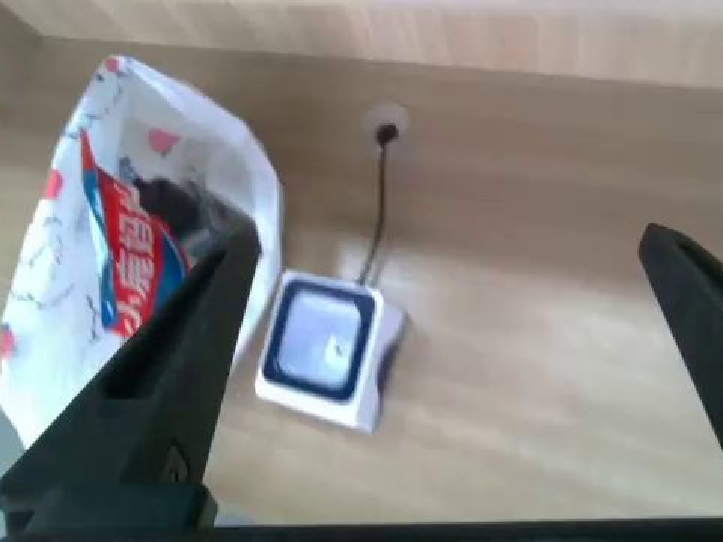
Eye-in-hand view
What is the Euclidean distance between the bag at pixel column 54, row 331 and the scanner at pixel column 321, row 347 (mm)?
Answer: Roughly 244 millimeters.
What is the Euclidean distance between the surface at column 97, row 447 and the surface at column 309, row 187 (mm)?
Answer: Roughly 463 millimeters.
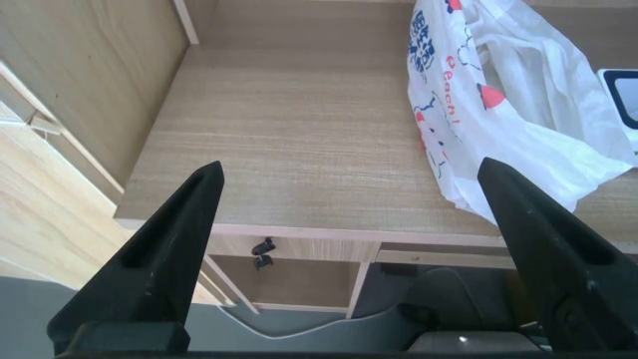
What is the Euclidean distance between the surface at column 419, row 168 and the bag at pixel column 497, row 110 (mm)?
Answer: Roughly 129 millimeters.
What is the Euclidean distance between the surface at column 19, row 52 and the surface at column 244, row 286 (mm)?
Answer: Roughly 631 millimeters.
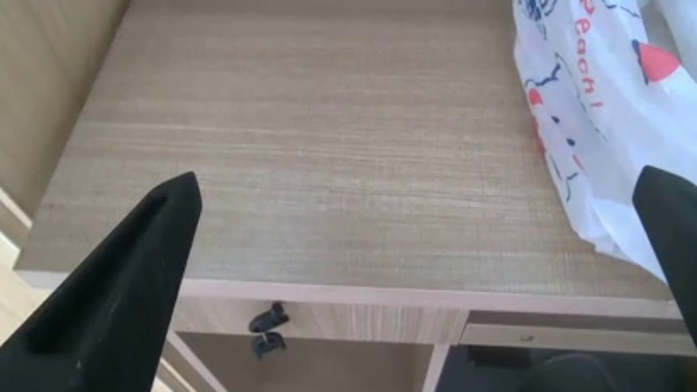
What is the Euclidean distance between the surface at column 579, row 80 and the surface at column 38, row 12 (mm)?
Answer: Roughly 401 millimeters.
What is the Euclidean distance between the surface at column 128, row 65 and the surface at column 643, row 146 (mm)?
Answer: Roughly 409 millimeters.
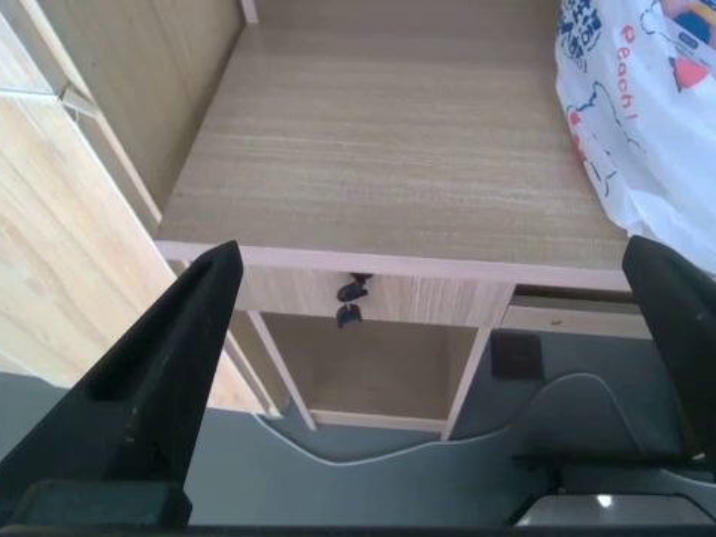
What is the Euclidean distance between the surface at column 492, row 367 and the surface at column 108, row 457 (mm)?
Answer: Roughly 1070 millimeters.
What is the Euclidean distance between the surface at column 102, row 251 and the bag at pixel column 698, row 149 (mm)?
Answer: Roughly 544 millimeters.
